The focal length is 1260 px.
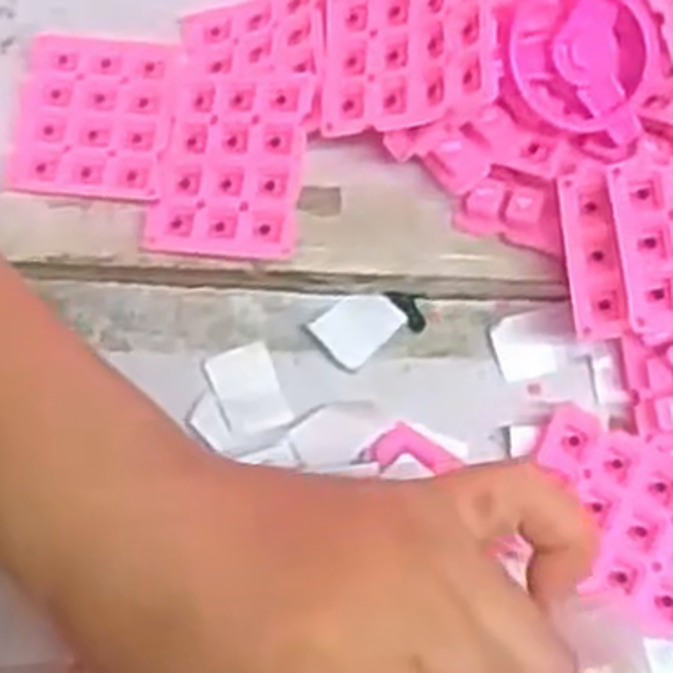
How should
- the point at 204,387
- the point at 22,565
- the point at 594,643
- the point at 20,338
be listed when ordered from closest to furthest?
1. the point at 22,565
2. the point at 20,338
3. the point at 594,643
4. the point at 204,387

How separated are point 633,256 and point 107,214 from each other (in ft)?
0.54

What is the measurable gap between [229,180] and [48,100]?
7.2cm

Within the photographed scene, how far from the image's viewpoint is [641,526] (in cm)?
38.4

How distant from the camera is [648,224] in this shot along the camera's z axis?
1.217 feet

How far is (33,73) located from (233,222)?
0.302ft

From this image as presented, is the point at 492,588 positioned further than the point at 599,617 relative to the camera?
No

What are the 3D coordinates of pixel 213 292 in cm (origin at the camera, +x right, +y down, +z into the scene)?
(-4.1, -1.4, 41.5)

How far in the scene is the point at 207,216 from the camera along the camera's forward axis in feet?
1.30

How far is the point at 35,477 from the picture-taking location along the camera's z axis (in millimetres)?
288

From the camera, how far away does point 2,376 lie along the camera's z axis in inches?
11.93

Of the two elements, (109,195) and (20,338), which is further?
(109,195)

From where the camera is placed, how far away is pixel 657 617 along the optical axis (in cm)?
37.5

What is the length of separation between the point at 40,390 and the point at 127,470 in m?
0.03

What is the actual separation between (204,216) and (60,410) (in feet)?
0.36

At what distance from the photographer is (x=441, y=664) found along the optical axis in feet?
0.86

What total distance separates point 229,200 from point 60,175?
0.06 meters

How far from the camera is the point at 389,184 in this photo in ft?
1.35

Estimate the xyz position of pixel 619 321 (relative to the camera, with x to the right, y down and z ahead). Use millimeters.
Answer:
(83, -5, 376)

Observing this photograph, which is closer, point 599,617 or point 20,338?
point 20,338

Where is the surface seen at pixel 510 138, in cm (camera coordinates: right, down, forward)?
(5.4, -6.2, 39.5)

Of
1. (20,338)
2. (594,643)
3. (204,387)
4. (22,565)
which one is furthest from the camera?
(204,387)

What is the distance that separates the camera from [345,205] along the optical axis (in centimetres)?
40.7
